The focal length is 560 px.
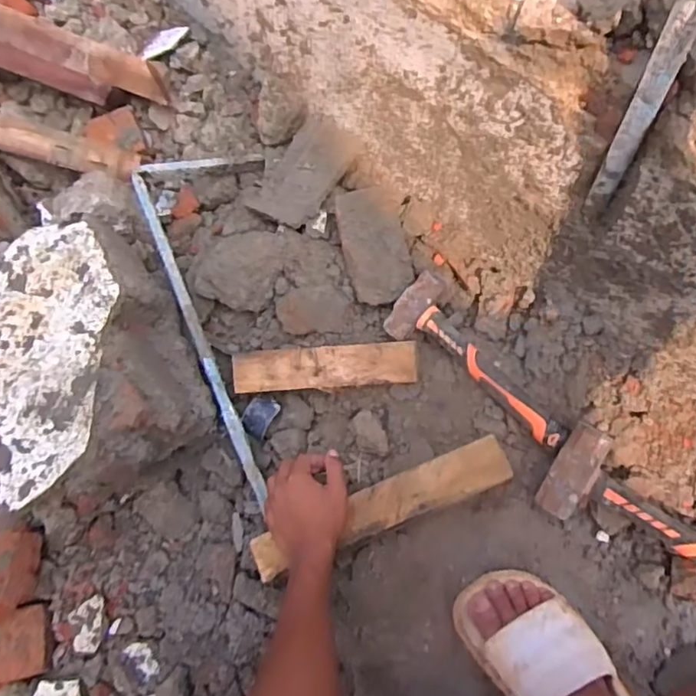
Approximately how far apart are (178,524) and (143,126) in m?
0.664

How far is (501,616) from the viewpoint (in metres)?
0.608

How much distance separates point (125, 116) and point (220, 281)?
38.3 centimetres

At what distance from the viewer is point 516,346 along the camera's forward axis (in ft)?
2.433

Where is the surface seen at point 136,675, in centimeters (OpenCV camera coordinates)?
(-25.4, 39.7, 71.9)

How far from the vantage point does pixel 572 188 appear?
1.833 ft

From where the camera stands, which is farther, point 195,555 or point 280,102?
point 280,102

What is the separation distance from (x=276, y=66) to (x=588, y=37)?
557mm

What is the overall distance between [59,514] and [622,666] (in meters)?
0.675

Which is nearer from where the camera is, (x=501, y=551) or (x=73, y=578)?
(x=501, y=551)

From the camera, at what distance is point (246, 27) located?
33.82 inches

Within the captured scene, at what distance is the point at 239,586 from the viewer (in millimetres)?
717

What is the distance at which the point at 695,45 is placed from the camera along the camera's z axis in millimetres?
393

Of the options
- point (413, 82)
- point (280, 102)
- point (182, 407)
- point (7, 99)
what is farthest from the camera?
point (7, 99)

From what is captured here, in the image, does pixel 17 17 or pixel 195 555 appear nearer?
pixel 195 555

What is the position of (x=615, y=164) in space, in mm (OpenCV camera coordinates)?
(250, -172, 504)

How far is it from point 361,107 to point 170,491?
1.914 feet

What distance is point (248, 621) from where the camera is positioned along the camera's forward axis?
2.304 feet

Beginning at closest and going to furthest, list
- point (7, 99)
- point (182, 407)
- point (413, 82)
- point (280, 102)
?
point (413, 82) < point (182, 407) < point (280, 102) < point (7, 99)

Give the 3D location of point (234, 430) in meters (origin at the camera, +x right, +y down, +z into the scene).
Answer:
(-0.148, 0.108, 0.763)

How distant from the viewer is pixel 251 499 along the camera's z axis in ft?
2.543

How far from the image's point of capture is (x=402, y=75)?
643mm

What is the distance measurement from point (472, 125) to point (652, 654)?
24.41 inches
